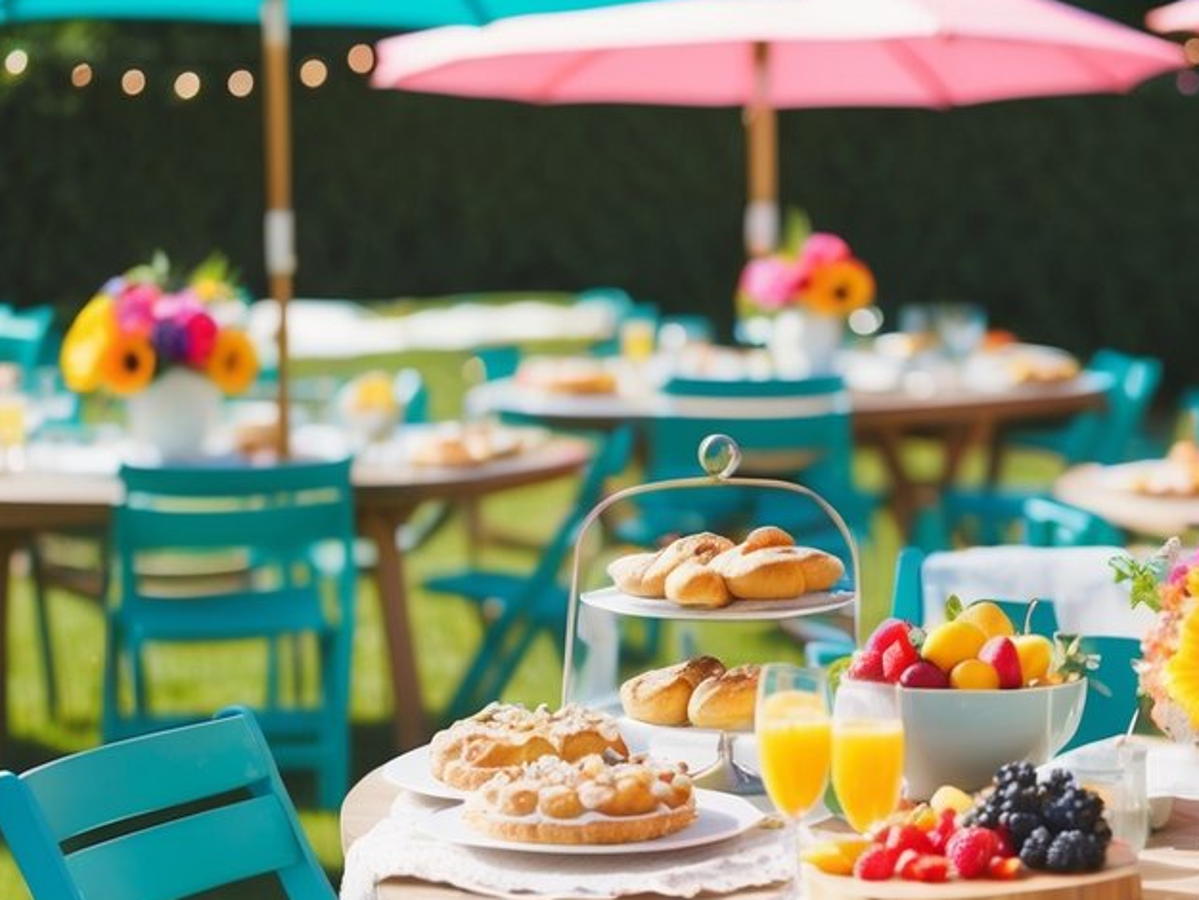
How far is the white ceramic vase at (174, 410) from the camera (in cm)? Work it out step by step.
Edge pixels: (126, 415), (221, 415)
Actual size ≈ 24.5 cm
Apparent size = 221 - 126 = 95 px
Focal length ≈ 2640 px
Depth = focal length · actual size / apparent size = 2640 · 24.5 / 95 = 680.8 cm
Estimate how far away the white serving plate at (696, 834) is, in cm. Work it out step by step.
Edge pixels: (444, 837), (763, 814)
Actual size ≈ 36.1 cm
Apparent size = √((763 - 444)² + (837 - 814)²) = 320 px
Depth = focal length · actual size / apparent size = 2640 · 36.1 / 320 = 297.8 cm
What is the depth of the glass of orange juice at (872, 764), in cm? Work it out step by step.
Edge pixels: (867, 681), (867, 832)
Actual size ≈ 16.4 cm
Apparent size = 832 - 681 = 151 px
Depth = focal length · actual size / apparent size = 2640 · 16.4 / 151 = 286.7 cm
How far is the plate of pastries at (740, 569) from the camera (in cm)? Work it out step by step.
Edge pixels: (612, 584), (836, 555)
Actual size ≈ 29.1 cm
Apparent size = √((836 - 612)² + (584 - 555)²) = 226 px
Depth = focal length · actual size / apparent size = 2640 · 29.1 / 226 = 339.9 cm
